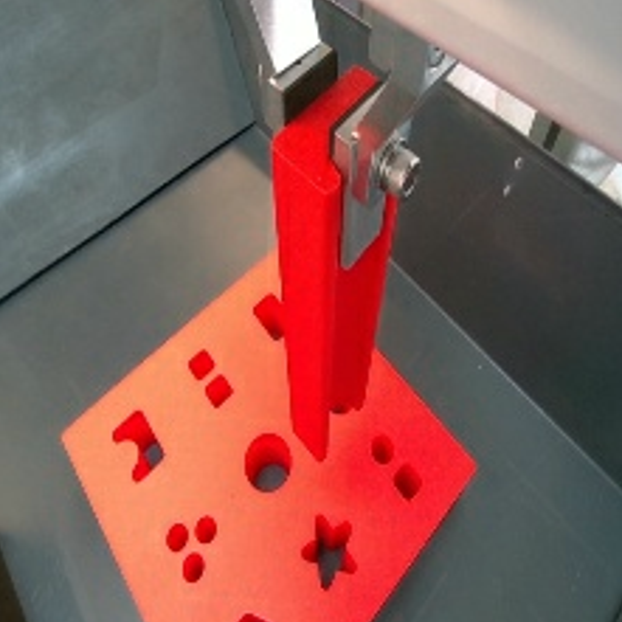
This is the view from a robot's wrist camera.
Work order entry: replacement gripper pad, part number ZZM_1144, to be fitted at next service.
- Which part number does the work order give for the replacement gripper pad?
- The part number for the replacement gripper pad is ZZM_1144.
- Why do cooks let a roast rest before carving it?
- Resting helps the meat hold on to its juices, so less runs out when it is carved.
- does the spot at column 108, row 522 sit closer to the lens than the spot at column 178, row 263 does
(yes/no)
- Yes
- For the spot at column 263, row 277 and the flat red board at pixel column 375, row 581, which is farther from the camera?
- The spot at column 263, row 277
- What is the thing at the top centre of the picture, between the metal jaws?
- A long red bar-shaped piece
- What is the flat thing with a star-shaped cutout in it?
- It is a flat red board with variously shaped holes cut through it.
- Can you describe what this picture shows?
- A metal gripper holds a long red piece upright above a red board with holes of different shapes, inside a grey-walled area.
